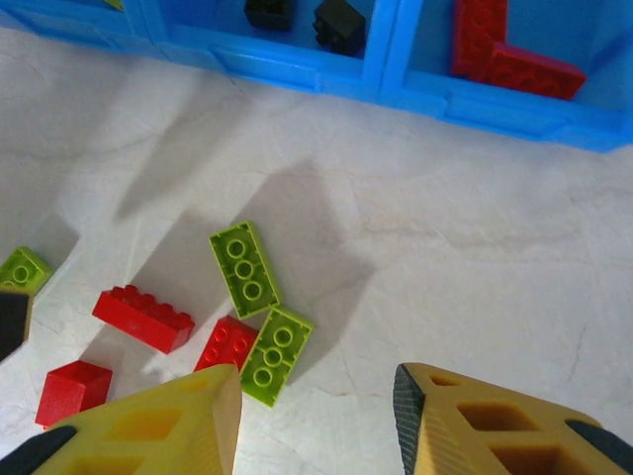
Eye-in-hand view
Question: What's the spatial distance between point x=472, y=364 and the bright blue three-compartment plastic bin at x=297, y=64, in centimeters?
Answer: 23.9 cm

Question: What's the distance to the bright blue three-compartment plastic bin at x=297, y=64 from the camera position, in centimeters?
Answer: 24.3 cm

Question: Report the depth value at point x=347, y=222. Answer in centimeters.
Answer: 29.1 cm

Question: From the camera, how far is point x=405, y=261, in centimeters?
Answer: 28.6 cm

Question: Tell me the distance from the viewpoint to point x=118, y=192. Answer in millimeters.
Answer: 310 mm

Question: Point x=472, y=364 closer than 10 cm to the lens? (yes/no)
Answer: no

